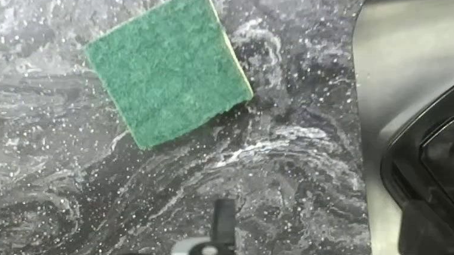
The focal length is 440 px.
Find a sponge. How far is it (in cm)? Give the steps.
Position in the image: (168, 67)
Edges: (112, 100), (228, 39)
Span in the image = sqrt((228 - 112)^2 + (100 - 39)^2) = 131 px
Real span: about 7.7 cm
Depth = focal length * real span / span in the image = 440 * 7.7 / 131 = 25.9 cm
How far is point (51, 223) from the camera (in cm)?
30.5
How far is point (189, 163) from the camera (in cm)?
28.9
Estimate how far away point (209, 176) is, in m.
0.291
